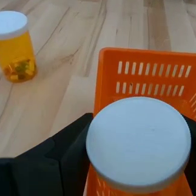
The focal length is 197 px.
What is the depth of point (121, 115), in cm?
9.0
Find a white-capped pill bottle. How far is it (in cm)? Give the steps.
Position in the image: (138, 144)
Endpoints: (85, 145), (190, 145)
Size in pixels = 190 − 85 = 105 px
Real size ≈ 4.3 cm
Depth = focal length × real size / size in pixels = 197 × 4.3 / 105 = 8.1 cm
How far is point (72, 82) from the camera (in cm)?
23.2
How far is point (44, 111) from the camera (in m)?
0.201
